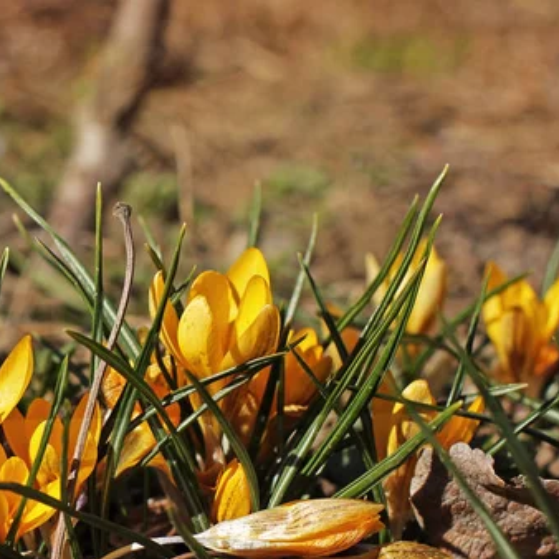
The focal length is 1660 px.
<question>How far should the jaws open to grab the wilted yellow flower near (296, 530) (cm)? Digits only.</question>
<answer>1.2</answer>
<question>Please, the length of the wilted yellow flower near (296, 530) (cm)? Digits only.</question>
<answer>3.8</answer>
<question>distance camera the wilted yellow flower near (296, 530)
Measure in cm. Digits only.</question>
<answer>34.6</answer>
